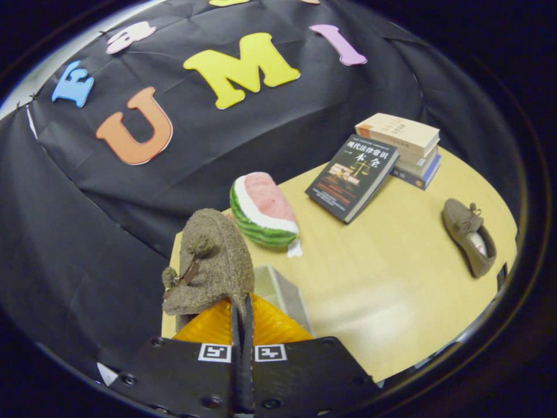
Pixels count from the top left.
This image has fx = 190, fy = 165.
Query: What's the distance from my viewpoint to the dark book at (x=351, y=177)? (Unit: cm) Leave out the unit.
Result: 48.3
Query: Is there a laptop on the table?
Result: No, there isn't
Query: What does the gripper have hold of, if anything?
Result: It appears to be holding a brown fuzzy shoe.
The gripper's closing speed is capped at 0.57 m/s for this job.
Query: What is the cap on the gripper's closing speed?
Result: 0.57 m/s
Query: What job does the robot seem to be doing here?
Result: Picking up and moving a shoe
